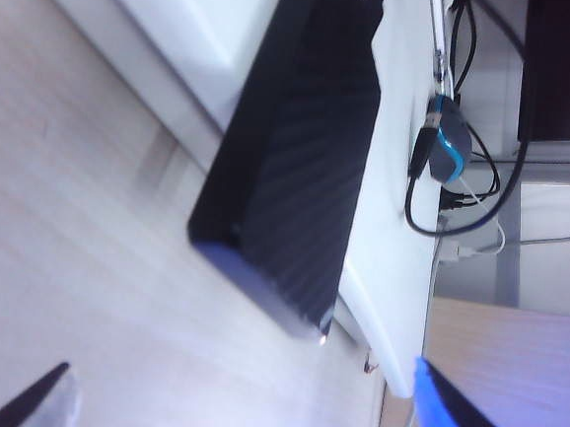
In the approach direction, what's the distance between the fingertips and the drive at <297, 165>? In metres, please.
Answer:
0.047 m.
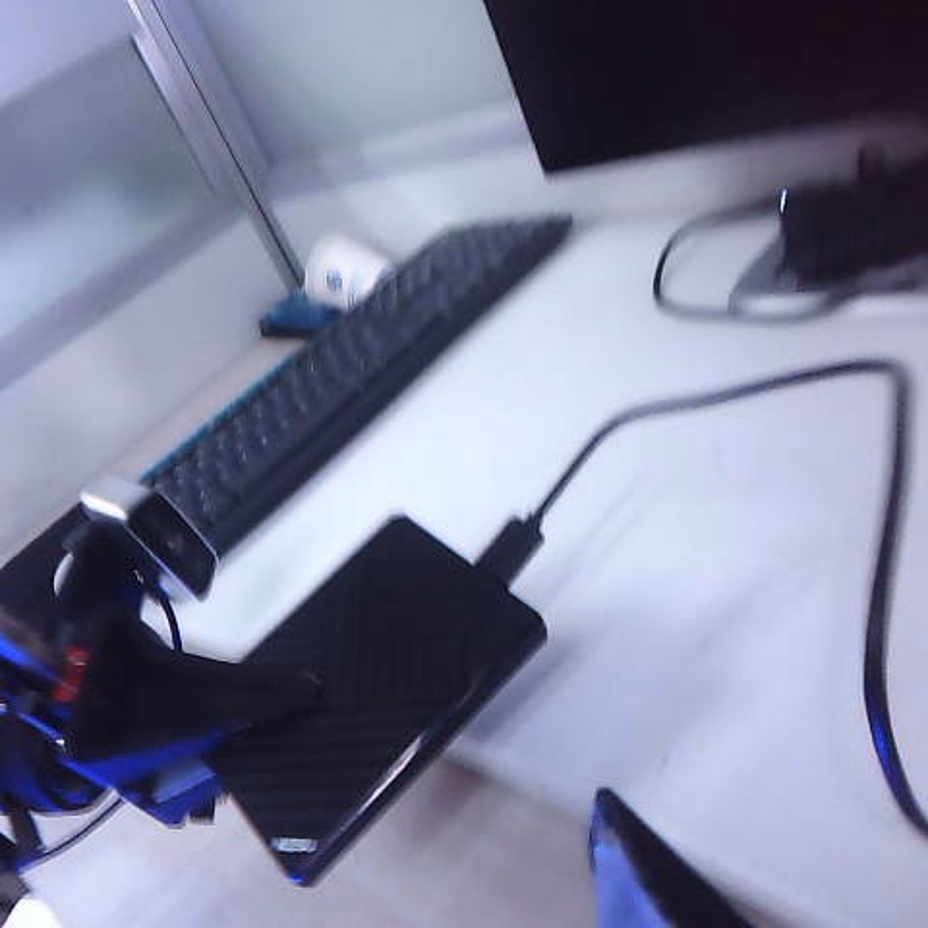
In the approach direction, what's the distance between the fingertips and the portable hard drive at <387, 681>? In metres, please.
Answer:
0.157 m.
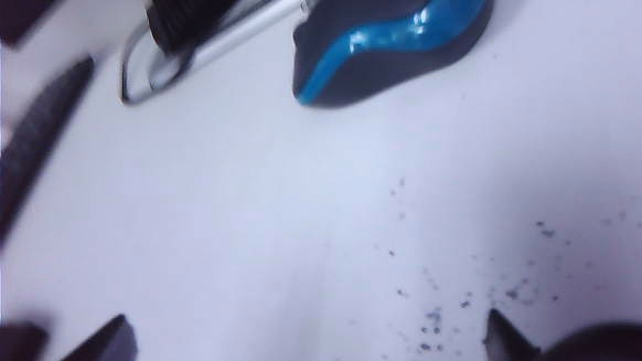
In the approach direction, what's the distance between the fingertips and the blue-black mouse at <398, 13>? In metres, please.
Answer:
0.112 m.
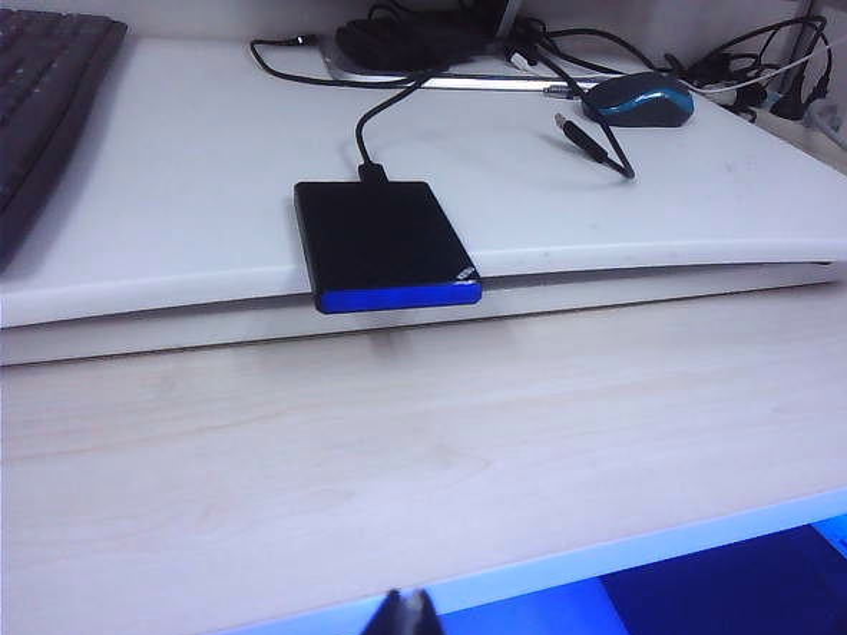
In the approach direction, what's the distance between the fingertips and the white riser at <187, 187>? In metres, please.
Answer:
0.301 m.
